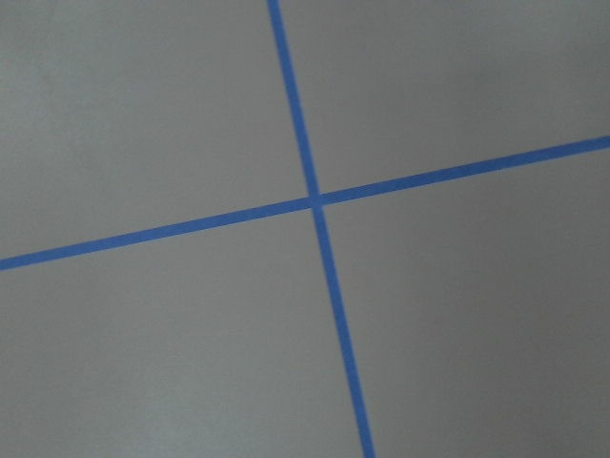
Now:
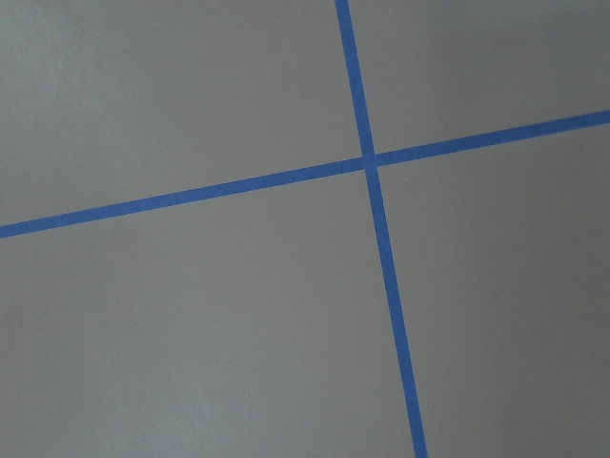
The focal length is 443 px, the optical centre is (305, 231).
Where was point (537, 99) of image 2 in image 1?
[464, 142]
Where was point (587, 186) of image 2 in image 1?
[514, 219]
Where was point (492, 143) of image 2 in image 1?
[426, 182]
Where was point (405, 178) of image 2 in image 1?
[348, 216]
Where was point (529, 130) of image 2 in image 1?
[459, 170]
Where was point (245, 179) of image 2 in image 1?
[202, 219]
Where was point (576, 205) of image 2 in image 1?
[504, 237]
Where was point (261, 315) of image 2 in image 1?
[220, 345]
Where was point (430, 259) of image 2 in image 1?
[373, 289]
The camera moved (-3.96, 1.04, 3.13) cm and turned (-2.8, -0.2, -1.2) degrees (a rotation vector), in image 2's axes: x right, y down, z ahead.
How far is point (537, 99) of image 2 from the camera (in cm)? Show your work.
Same point in image 1: (464, 142)
Lens distortion: small
With the camera's turn undone = (464, 142) rotated by (2.8, 0.2, 1.2) degrees = (470, 123)
Disparity in x = 470 − 537 = -67 px
Pixels from centre = 470 − 305 = 165 px
Depth = (focal length × move right − pixels from centre × move ahead) / disparity = (443 × (-3.96) − 165 × 3.13) / (-67) = (-1754.28 − 516.45) / (-67) = -2270.73 / (-67) = 33.9 cm
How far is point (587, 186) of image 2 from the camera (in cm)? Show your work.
Same point in image 1: (514, 219)
Lens distortion: small
With the camera's turn undone = (514, 219) rotated by (2.8, 0.2, 1.2) degrees = (517, 202)
Disparity in x = 517 − 587 = -70 px
Pixels from centre = 517 − 305 = 212 px
Depth = (focal length × move right − pixels from centre × move ahead) / disparity = (443 × (-3.96) − 212 × 3.13) / (-70) = (-1754.28 − 663.56) / (-70) = -2417.84 / (-70) = 34.5 cm
